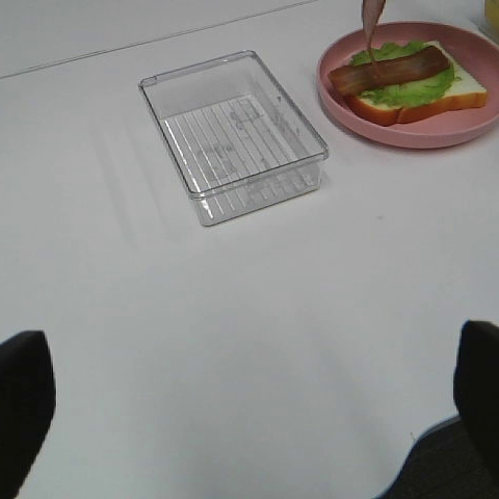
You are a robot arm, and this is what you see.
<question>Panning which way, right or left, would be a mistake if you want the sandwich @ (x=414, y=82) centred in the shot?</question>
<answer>Left.</answer>
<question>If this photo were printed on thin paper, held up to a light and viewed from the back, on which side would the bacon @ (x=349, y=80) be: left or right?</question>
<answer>Left.</answer>
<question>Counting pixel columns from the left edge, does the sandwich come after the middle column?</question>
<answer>Yes.</answer>
